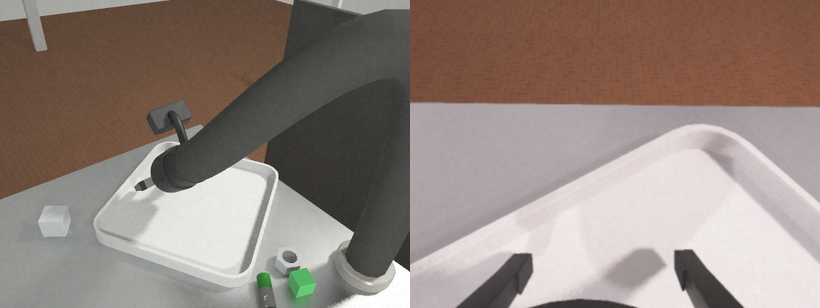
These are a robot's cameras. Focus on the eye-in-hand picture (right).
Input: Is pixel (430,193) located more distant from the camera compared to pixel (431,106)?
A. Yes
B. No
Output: B.
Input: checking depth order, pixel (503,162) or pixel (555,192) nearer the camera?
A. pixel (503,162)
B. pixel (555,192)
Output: B.
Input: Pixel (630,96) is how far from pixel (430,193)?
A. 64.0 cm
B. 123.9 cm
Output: B.
